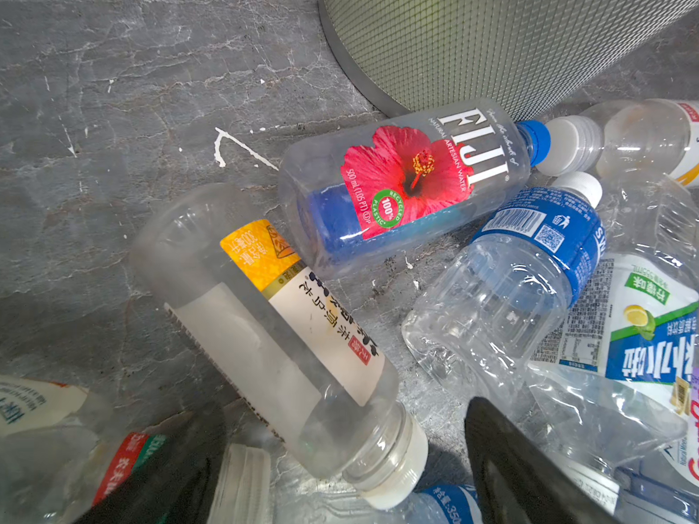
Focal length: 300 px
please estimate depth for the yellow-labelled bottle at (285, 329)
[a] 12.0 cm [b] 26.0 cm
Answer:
[a] 12.0 cm
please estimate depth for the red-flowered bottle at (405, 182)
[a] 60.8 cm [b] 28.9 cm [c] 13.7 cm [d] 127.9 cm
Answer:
[c] 13.7 cm
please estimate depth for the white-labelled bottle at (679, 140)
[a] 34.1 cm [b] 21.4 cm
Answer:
[b] 21.4 cm
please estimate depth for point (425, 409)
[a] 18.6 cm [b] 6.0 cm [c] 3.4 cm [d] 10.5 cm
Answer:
[a] 18.6 cm
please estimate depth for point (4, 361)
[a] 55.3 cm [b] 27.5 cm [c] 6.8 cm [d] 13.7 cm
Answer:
[d] 13.7 cm
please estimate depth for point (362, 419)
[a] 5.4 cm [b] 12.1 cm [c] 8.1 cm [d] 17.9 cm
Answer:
[b] 12.1 cm
